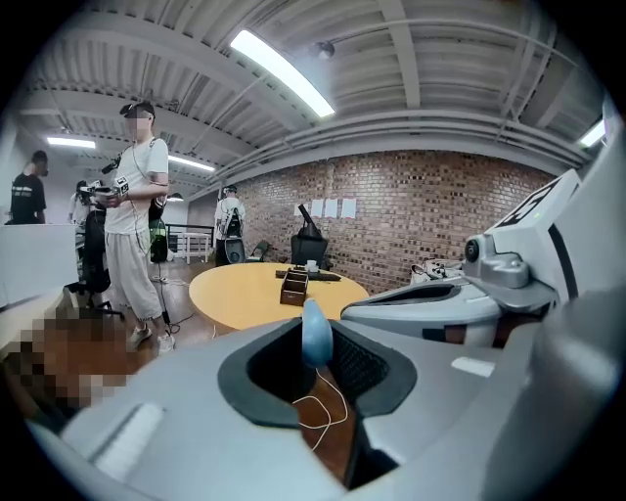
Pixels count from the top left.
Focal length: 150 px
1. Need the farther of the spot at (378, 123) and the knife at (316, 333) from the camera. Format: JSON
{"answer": "spot at (378, 123)"}
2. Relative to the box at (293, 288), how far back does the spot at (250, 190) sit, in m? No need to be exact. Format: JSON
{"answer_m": 2.9}
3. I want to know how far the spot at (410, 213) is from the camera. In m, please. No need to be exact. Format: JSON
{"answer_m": 1.7}
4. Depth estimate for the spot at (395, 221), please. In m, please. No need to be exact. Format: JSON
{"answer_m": 1.8}
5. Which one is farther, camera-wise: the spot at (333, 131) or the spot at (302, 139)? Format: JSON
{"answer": "spot at (302, 139)"}
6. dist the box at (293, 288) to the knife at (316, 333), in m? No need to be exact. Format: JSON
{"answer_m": 0.6}
